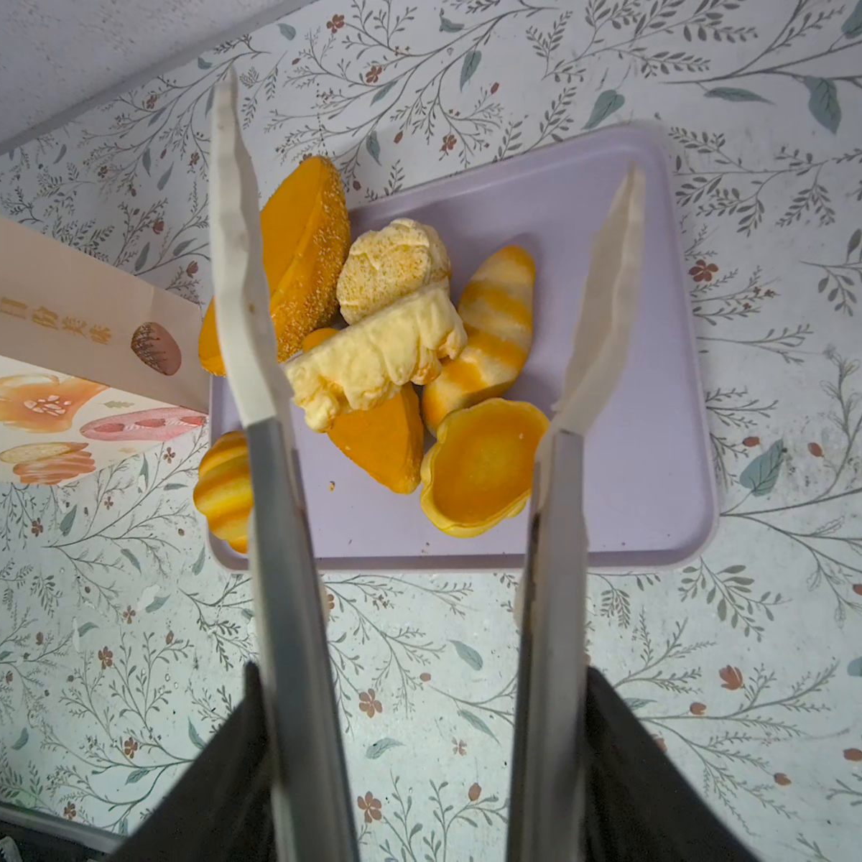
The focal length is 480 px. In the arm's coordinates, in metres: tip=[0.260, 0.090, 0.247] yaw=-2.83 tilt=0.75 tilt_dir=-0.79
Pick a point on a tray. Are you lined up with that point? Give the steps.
Tray: pixel (630, 447)
Where the gripper would land if it went straight down: (574, 572)
Offset right in the picture ≈ 0.040 m
Offset up in the picture ≈ 0.072 m
Picture right, in the arm's axes = (cos(yaw), sin(yaw)) = (cos(-2.83), sin(-2.83)) = (-0.952, -0.307)
Picture up, in the arm's axes = (-sin(yaw), cos(yaw)) = (0.307, -0.952)
Move = offset right × picture right + offset up × picture up = 0.040 × (-0.952, -0.307) + 0.072 × (0.307, -0.952) = (-0.016, -0.081) m
New position = tip + move = (0.260, 0.090) + (-0.016, -0.081) = (0.244, 0.009) m
Distance to move = √((-0.016)² + (-0.081)²) = 0.083 m
Lined up (within 0.02 m)? 0.083 ≥ 0.02, so no
